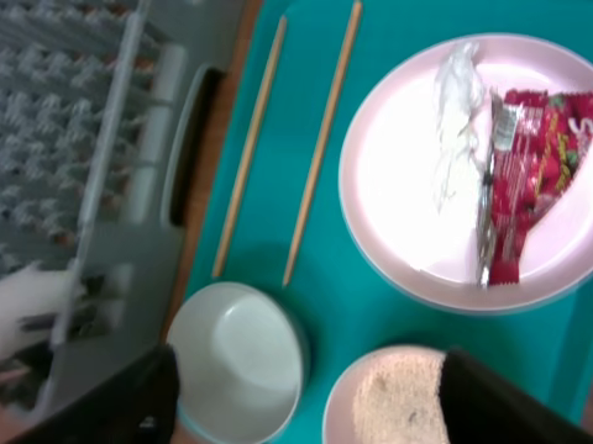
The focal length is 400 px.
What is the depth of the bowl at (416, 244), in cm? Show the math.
Physical size ≈ 18.8 cm
Opposite edges: (491, 35), (491, 312)
Size in the image = 312 − 35 = 277 px
Distance from the camera = focal length × physical size ÷ size in the image = 400 × 18.8 ÷ 277 = 27.1 cm
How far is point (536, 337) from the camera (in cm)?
26.6
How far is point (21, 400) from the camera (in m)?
0.318
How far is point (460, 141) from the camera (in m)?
0.283
